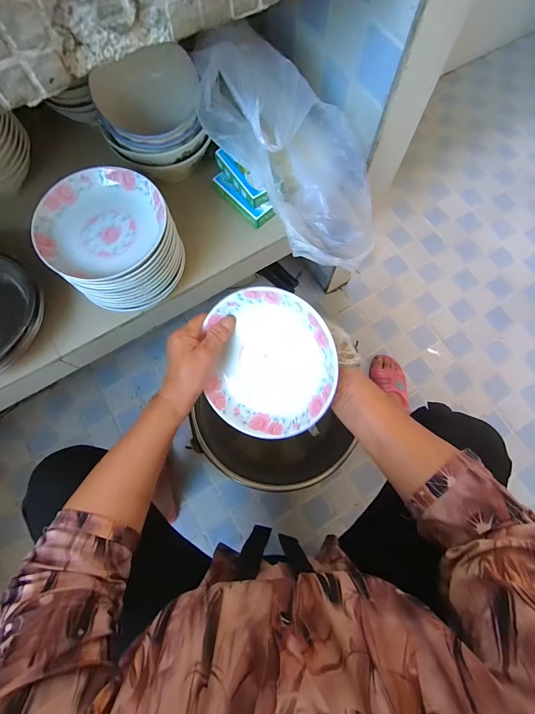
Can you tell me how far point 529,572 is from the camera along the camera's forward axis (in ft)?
0.869

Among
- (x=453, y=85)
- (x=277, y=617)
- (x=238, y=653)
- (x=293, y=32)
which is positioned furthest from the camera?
(x=453, y=85)

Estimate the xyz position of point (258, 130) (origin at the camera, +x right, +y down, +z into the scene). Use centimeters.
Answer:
(-1.2, -29.4, 41.8)

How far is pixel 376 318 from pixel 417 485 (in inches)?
25.76

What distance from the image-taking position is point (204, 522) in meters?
0.792

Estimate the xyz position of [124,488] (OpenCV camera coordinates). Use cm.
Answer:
(-15.0, 13.8, 33.7)

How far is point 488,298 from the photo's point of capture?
940mm

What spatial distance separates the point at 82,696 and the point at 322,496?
664 mm

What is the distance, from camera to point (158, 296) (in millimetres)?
513

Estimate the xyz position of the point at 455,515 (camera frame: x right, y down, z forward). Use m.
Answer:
(0.191, 0.160, 0.326)

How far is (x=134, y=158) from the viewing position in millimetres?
513

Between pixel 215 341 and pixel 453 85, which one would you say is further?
pixel 453 85

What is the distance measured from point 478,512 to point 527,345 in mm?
798

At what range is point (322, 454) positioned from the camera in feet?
2.437

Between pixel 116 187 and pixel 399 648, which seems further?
pixel 116 187

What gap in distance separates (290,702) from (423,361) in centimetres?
86.0

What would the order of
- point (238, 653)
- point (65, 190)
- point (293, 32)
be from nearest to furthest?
point (238, 653) → point (65, 190) → point (293, 32)

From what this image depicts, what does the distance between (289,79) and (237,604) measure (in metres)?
0.633

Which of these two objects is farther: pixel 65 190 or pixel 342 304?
pixel 342 304

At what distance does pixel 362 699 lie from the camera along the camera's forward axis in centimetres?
20.3

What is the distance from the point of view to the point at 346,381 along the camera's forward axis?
0.373m

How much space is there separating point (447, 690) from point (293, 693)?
0.321 feet

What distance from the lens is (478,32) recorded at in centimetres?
116.2
